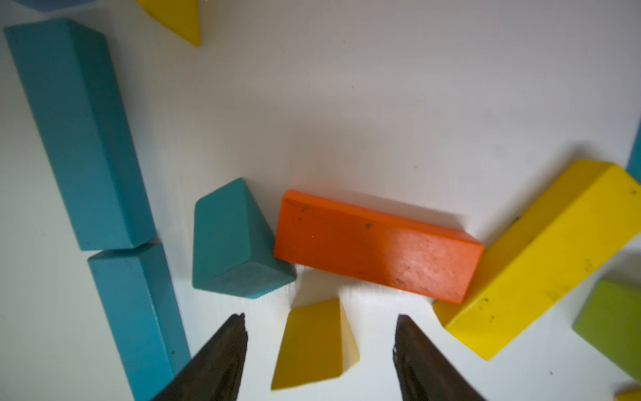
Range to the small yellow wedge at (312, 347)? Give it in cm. 9.4 cm.
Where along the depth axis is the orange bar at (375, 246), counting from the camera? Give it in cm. 9.7 cm.
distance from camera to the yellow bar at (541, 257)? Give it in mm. 93 mm.
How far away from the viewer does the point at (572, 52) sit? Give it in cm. 8.5 cm.
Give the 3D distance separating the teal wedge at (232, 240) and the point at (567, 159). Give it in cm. 14.4 cm.
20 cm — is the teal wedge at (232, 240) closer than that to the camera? Yes.
